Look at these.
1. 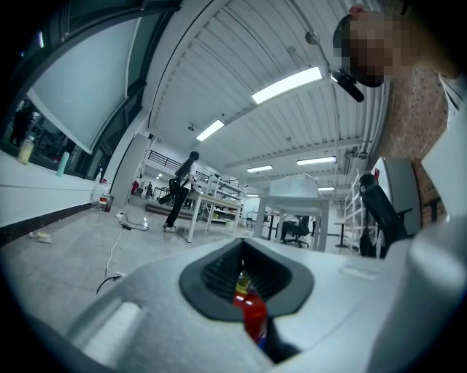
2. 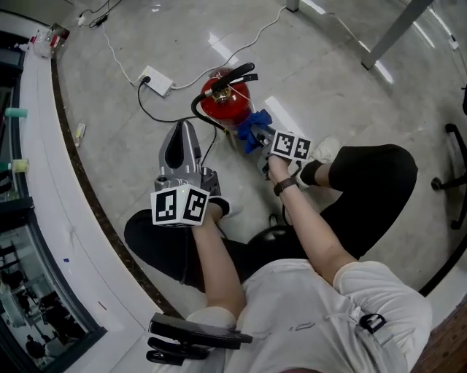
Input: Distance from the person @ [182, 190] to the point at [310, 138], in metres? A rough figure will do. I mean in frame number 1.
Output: 3.2
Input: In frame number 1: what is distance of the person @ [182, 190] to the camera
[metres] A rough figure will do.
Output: 1.7
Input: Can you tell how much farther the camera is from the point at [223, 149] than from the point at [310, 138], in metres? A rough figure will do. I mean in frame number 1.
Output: 1.4
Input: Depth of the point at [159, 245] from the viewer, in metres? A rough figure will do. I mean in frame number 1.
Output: 1.0
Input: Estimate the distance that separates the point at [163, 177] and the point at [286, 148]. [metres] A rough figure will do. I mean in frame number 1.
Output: 6.1
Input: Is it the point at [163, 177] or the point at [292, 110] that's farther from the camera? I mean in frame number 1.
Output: point at [163, 177]
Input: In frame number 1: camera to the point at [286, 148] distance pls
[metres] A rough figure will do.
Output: 3.2
